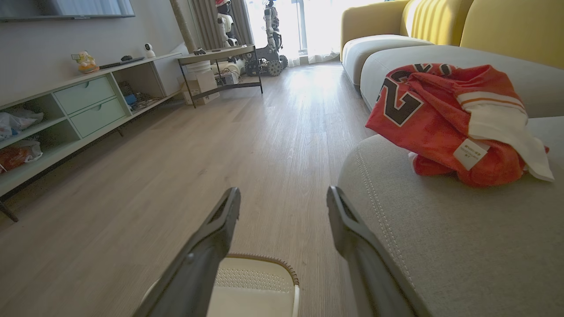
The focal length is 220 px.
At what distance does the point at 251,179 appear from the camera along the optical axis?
0.974m

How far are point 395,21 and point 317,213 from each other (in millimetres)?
2440

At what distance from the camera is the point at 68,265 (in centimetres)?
71.0

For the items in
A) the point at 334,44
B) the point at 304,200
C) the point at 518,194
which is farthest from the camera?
the point at 334,44

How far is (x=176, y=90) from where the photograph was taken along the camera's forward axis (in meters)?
2.107

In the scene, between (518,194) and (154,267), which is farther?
(154,267)

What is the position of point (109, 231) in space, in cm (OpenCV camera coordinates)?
(-66.2, 28.2, 82.1)

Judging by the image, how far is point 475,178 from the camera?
0.832ft

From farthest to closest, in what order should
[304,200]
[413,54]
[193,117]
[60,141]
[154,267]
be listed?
[193,117]
[60,141]
[413,54]
[304,200]
[154,267]

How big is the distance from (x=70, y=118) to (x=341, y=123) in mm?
1596

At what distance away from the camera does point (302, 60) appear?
3447 mm

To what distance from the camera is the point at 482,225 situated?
0.227 meters

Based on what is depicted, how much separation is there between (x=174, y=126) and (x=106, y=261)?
1277 mm

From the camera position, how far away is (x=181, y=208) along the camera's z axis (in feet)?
2.869

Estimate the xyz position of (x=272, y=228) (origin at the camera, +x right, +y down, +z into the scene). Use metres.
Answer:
(-0.030, 0.232, 0.719)

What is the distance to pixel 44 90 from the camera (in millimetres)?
1106

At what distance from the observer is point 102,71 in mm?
1366

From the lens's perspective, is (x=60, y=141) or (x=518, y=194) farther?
(x=60, y=141)

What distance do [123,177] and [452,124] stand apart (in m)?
1.407

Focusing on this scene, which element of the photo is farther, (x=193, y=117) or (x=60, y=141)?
(x=193, y=117)

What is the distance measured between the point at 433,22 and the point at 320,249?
1.864 meters

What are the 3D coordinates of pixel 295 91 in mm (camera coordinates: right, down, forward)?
(143, -666, 2169)

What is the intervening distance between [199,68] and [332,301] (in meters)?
2.339
